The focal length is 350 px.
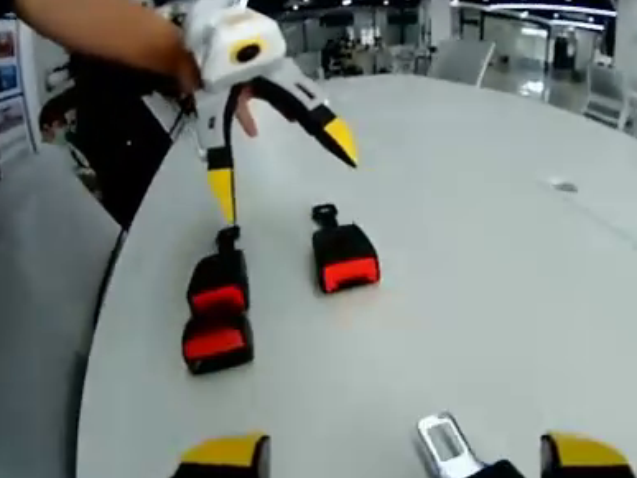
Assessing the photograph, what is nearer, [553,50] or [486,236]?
[486,236]

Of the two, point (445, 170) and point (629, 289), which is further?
point (445, 170)

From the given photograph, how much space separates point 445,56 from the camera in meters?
1.578

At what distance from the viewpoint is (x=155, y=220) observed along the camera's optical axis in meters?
0.494

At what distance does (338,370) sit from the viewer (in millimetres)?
220

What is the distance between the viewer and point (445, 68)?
1543mm

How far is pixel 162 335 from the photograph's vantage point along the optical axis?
0.277 meters

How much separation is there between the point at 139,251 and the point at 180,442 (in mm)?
296

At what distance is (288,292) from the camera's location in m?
0.296

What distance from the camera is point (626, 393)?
0.146 meters

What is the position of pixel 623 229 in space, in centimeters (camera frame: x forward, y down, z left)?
(29.9, -2.5, -35.8)

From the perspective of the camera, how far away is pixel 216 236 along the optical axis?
40.8cm

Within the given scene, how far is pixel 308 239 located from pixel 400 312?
0.143 metres

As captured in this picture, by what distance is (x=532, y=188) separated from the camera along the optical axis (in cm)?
40.5

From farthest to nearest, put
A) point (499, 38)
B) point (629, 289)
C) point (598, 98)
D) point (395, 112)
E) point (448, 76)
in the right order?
point (499, 38) > point (598, 98) > point (448, 76) > point (395, 112) > point (629, 289)

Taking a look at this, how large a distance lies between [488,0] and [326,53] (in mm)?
3184

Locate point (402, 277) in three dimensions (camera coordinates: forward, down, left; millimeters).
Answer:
(289, 33, -71)

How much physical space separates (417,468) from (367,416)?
0.147 feet

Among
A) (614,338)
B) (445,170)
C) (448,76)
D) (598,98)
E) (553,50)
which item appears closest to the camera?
(614,338)

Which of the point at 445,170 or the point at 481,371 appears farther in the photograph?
the point at 445,170

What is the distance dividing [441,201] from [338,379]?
0.267 m

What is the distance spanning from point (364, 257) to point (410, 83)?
1326mm

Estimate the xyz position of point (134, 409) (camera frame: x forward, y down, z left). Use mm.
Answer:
(213, 118, 146)
